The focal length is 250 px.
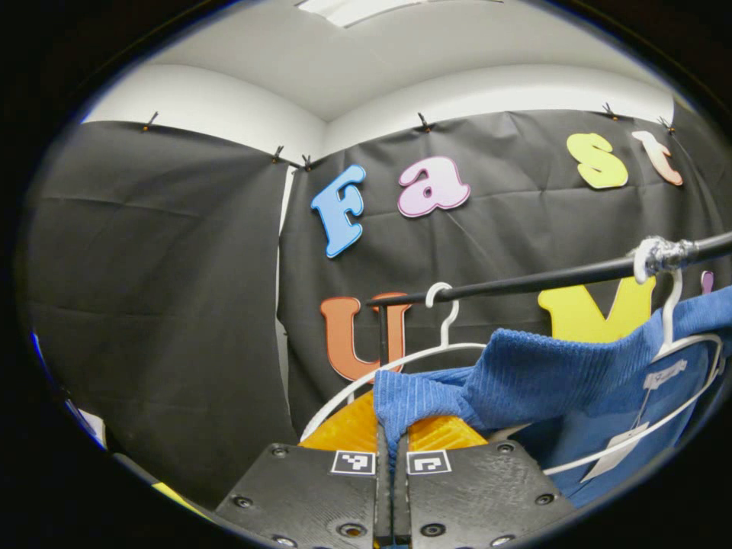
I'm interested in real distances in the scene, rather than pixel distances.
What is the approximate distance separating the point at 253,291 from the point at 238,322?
0.125 meters

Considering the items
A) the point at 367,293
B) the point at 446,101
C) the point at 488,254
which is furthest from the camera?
the point at 446,101

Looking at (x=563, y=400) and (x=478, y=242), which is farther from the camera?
(x=478, y=242)

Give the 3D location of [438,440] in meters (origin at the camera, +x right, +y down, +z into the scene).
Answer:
(0.027, 0.077, 0.075)

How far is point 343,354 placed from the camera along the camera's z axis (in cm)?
67.6

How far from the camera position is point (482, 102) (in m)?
0.896

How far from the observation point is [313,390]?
72.3cm

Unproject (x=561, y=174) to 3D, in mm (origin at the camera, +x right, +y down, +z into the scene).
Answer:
(500, -308, 433)

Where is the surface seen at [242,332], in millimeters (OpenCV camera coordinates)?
(-391, 200, 678)

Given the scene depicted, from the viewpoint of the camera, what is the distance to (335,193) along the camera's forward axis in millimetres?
801

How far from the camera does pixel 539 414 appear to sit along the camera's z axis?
91mm

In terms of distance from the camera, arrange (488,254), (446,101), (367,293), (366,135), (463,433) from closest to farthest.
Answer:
(463,433), (488,254), (367,293), (446,101), (366,135)

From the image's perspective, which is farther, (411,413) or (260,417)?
(260,417)

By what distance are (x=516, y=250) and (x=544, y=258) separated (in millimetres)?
71

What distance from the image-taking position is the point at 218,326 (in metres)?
0.630

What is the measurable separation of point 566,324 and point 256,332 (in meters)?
0.846

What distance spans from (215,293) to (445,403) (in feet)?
2.448

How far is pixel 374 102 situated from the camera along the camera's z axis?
1405 mm

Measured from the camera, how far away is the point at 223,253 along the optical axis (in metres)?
0.695

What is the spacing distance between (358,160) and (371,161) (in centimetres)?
5.6

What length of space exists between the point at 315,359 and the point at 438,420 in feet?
2.286

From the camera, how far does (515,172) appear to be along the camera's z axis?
20.15 inches

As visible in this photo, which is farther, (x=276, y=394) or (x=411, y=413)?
(x=276, y=394)
